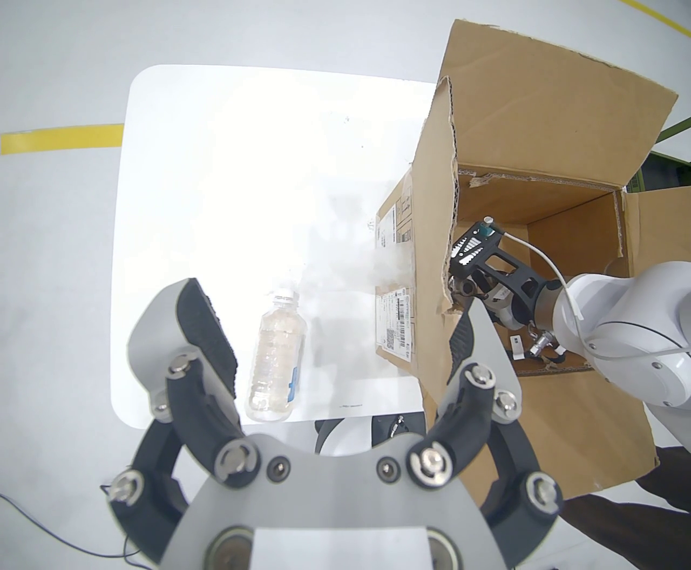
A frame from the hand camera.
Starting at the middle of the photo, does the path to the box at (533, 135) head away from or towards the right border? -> Towards
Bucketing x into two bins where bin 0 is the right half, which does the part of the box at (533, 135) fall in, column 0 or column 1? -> Column 0
